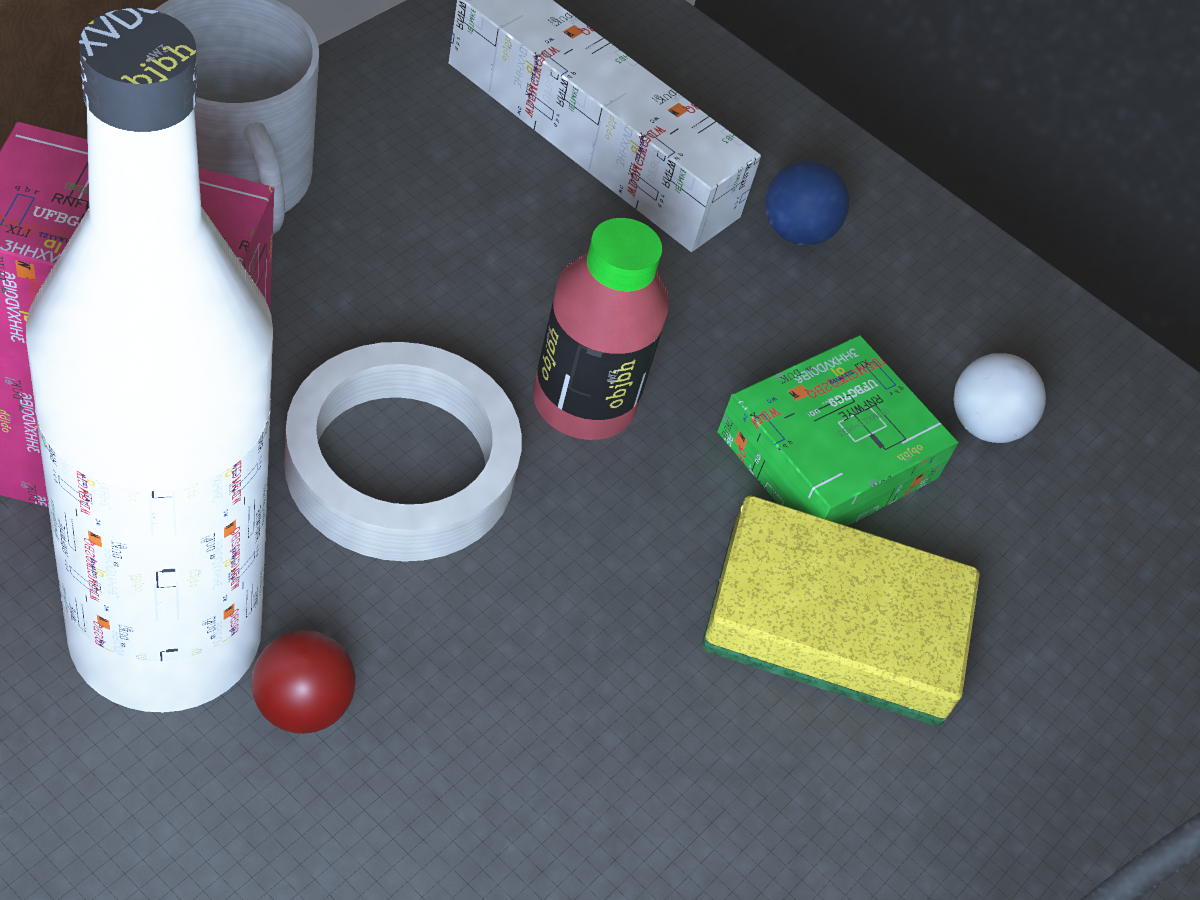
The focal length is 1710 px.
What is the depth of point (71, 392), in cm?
52.1
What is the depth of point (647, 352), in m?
0.749
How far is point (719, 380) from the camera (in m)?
0.822
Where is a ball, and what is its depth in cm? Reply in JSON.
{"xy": [303, 682], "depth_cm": 64.5}
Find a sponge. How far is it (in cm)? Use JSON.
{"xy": [844, 611], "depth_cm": 72.2}
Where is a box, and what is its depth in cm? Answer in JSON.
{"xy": [837, 434], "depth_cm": 77.5}
